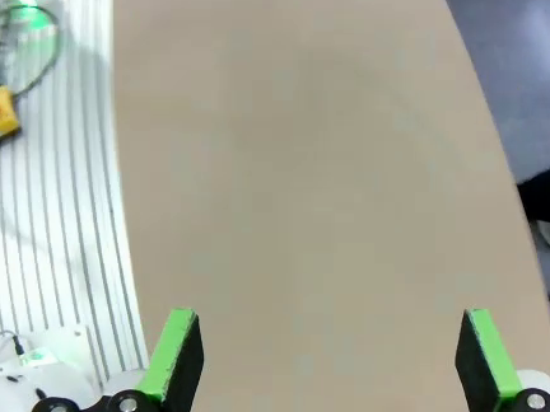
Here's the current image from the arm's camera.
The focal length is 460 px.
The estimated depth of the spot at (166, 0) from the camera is 0.704 m.
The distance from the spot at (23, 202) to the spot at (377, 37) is 0.676 m.
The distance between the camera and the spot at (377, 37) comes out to 0.724 m.
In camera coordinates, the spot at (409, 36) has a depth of 0.733 m.
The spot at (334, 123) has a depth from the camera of 0.675 m.
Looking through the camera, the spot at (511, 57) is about 1.853 m away.
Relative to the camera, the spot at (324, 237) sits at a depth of 0.630 m.
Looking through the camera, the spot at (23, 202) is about 0.737 m away.
